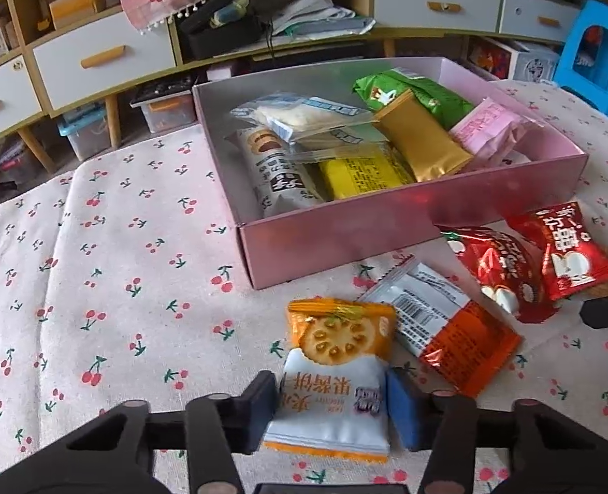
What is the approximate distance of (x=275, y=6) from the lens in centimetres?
94.6

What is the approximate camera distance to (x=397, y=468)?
12.7 cm

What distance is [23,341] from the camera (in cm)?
18.5

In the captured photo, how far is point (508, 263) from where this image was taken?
17.2 centimetres

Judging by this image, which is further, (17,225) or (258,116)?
(17,225)

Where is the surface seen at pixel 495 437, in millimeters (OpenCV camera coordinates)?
(48, 47, 79)

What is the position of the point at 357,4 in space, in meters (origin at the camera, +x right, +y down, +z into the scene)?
(0.141, -0.724, 0.971)

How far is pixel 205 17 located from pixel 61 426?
0.934 m

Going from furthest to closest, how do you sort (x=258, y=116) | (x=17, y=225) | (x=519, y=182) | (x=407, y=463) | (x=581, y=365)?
(x=17, y=225) > (x=258, y=116) > (x=519, y=182) > (x=581, y=365) > (x=407, y=463)

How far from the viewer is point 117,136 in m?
0.988

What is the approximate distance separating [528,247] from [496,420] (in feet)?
0.543

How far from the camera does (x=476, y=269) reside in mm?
184

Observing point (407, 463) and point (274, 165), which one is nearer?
point (407, 463)

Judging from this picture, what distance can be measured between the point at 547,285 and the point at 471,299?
0.167ft

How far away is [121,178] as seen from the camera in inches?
11.35

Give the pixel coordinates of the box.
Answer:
(386, 228)

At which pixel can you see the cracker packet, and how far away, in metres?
[334, 388], 0.138 metres

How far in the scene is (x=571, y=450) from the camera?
0.188 ft

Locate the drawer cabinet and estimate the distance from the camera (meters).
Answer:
(101, 59), 0.789 meters

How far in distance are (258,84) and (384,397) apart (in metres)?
0.270
